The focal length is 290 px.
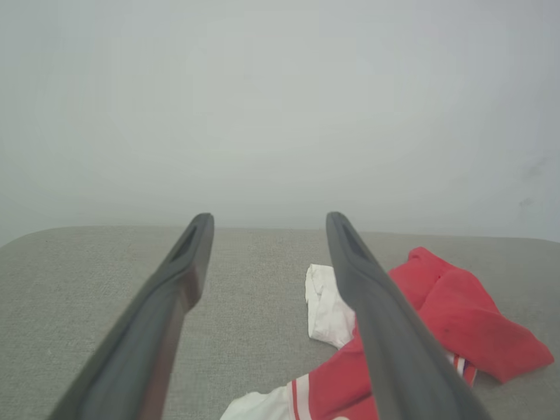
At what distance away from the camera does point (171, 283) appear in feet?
0.24

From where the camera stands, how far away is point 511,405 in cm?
25.4

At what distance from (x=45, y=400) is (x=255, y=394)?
0.563ft

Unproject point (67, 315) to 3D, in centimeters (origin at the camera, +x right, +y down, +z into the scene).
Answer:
(-22.9, 11.4, 30.2)

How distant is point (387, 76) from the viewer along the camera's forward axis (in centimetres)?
57.0

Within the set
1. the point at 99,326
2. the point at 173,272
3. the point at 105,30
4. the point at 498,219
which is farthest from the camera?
the point at 498,219

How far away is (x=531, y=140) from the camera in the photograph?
2.168ft

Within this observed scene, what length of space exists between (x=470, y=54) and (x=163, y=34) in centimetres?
61.1

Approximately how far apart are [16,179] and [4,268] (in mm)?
334

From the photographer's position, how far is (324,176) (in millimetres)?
651

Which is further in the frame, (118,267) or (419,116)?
(419,116)

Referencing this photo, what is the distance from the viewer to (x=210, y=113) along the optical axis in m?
0.57

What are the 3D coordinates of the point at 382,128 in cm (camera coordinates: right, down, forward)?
(22.1, -17.8, 61.4)

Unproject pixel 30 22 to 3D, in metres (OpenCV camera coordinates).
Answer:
(-0.449, -0.337, 0.474)

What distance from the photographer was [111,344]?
5.9cm

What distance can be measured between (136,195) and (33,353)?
420mm

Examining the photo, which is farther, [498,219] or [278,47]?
[498,219]

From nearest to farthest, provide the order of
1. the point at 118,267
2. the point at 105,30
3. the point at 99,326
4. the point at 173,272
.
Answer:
the point at 173,272 < the point at 99,326 < the point at 118,267 < the point at 105,30

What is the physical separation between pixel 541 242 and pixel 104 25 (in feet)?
3.14

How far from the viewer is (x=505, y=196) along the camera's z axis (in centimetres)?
72.0

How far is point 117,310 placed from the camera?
0.31 meters

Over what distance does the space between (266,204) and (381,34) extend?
42.1cm

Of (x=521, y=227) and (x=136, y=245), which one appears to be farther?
(x=521, y=227)
